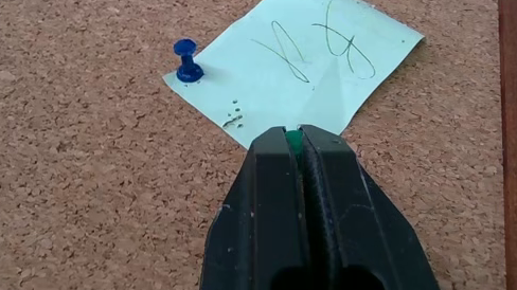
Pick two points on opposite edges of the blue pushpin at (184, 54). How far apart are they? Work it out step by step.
Real span ≈ 1.3 cm
Edges: (181, 39), (192, 82)
Span in pixels = √((192 − 181)² + (82 − 39)²) = 44 px
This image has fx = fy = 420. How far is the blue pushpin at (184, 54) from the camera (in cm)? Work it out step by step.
Distance from the camera = focal length × real span / span in pixels = 420 × 1.3 / 44 = 12.4 cm
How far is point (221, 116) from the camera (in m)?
0.12
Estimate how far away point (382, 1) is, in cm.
15.2
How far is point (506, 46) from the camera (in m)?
0.14
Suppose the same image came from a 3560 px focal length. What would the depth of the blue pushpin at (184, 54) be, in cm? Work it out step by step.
Distance from the camera = focal length × real span / span in pixels = 3560 × 1.3 / 44 = 105.2 cm
